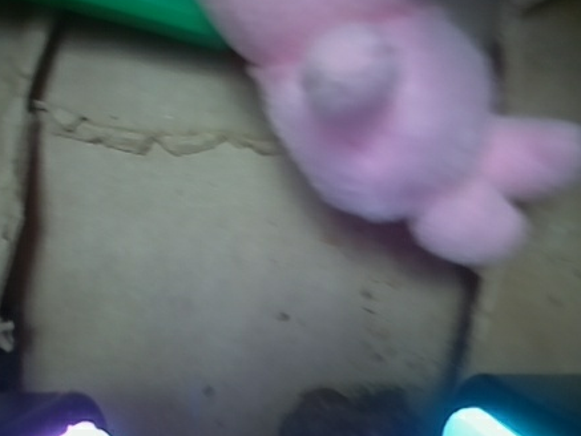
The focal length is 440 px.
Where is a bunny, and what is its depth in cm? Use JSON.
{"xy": [378, 92], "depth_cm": 5.9}
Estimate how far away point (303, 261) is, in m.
0.11
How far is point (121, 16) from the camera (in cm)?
8.6
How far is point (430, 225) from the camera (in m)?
0.08
